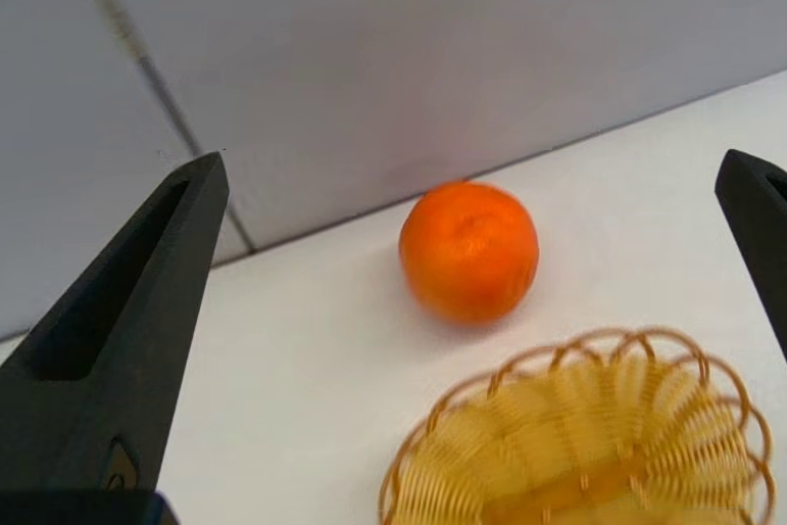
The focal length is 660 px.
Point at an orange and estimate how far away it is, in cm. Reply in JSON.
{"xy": [469, 243], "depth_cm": 33.5}
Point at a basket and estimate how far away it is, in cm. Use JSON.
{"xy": [596, 444], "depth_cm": 33.4}
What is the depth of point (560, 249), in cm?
40.8
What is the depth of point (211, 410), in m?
0.362
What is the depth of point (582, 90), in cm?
39.4
